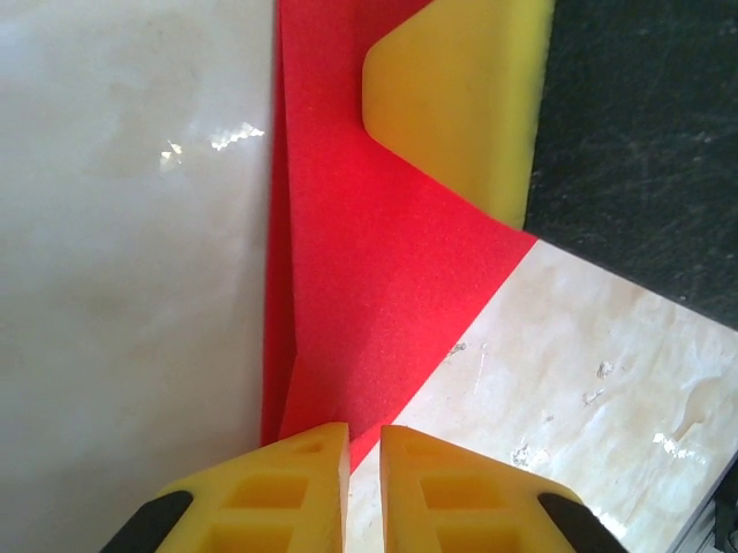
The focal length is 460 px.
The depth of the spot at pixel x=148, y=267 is 0.071 m.
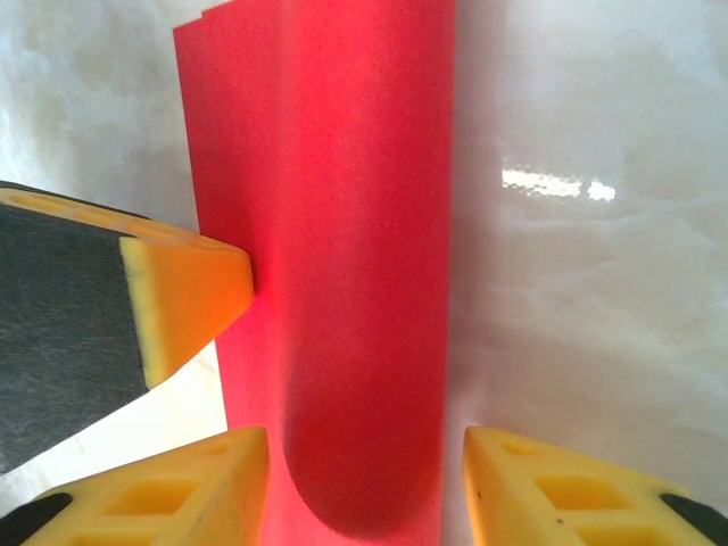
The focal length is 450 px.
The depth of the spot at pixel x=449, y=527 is 0.112 m.
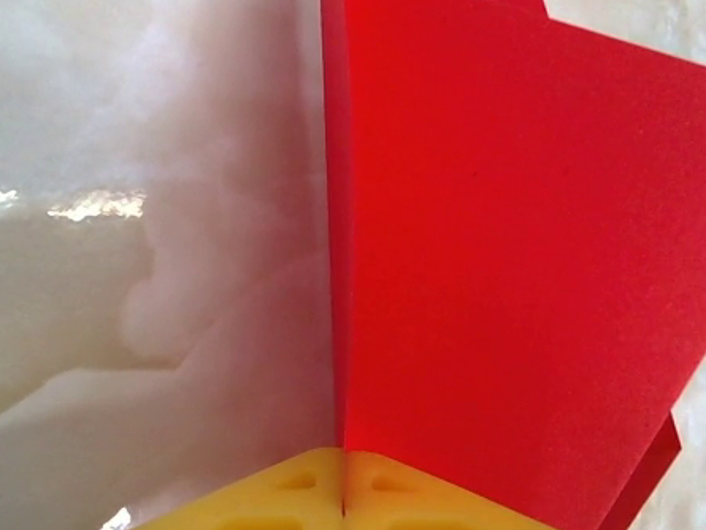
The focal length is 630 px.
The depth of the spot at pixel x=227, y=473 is 0.106 m.
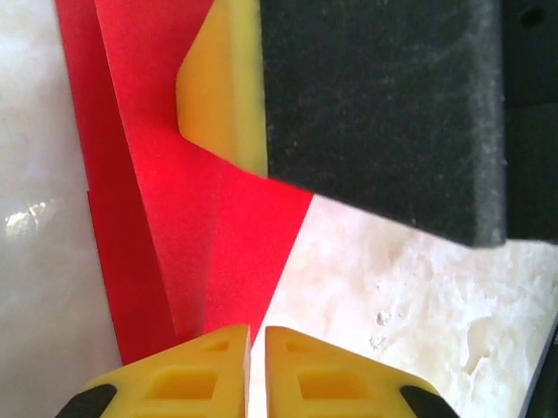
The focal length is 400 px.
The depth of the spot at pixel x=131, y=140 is 0.106 m.
